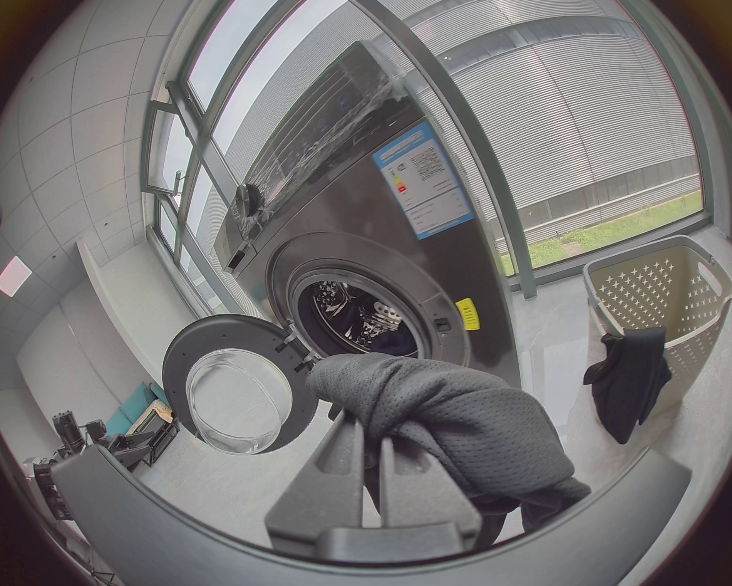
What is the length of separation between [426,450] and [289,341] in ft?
1.629

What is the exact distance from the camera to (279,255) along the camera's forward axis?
0.358 m

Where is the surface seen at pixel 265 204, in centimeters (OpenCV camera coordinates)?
(-16.0, -14.2, 28.4)

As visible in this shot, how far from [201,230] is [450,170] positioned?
9.093 ft

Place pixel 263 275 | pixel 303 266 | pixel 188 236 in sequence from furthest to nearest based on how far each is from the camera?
1. pixel 188 236
2. pixel 263 275
3. pixel 303 266

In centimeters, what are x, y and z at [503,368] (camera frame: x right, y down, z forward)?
(22.5, 12.5, 27.6)

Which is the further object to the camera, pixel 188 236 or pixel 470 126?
pixel 188 236

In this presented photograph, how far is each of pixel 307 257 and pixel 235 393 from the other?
413 mm

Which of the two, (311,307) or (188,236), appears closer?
(311,307)

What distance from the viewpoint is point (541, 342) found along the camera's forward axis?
0.571 meters

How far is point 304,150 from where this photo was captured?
0.209 metres

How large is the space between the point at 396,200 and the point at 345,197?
6.7 cm

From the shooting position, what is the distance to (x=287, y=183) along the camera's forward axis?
0.245 metres

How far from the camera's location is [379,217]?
0.757 feet

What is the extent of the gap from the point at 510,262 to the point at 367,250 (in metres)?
0.888

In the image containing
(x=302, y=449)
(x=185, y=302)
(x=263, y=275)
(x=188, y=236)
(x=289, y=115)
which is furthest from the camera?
(x=185, y=302)

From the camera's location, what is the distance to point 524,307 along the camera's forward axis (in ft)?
2.467

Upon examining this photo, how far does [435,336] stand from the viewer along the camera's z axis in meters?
0.311

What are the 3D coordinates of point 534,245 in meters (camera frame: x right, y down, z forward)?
(0.801, -0.223, 0.761)

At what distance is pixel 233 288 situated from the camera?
2.260 m

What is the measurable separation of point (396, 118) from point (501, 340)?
308 millimetres

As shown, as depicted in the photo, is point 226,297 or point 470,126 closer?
point 470,126

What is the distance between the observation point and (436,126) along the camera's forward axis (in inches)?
6.10
